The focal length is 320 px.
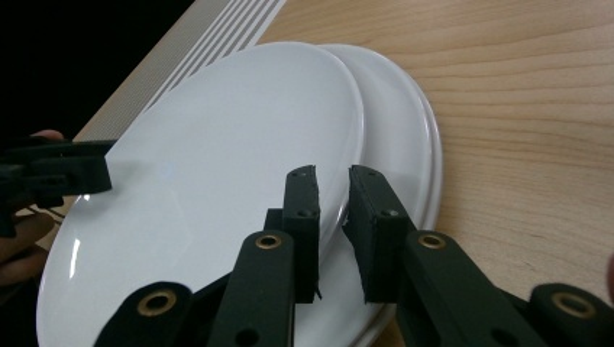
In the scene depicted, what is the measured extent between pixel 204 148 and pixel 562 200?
18.0 cm

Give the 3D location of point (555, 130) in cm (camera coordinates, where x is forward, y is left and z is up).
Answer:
(11.4, -9.1, 1.6)

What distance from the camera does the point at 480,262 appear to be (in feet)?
0.341

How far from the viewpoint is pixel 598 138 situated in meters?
0.106

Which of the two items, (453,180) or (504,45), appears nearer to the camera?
(453,180)

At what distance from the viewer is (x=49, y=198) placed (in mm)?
205

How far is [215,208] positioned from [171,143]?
0.063 meters

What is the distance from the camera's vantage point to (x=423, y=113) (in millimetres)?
117

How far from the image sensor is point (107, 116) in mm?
450

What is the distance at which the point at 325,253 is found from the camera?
95 millimetres

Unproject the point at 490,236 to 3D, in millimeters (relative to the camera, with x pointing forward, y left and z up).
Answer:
(107, -63, -22)

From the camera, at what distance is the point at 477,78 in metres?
0.146

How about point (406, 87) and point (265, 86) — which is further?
point (265, 86)

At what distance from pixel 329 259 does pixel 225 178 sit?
0.108 m

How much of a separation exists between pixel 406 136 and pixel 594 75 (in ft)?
0.249

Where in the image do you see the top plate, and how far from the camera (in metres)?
(217, 166), 0.192 metres

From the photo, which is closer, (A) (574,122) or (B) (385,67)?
(A) (574,122)

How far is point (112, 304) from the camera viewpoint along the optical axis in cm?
16.6
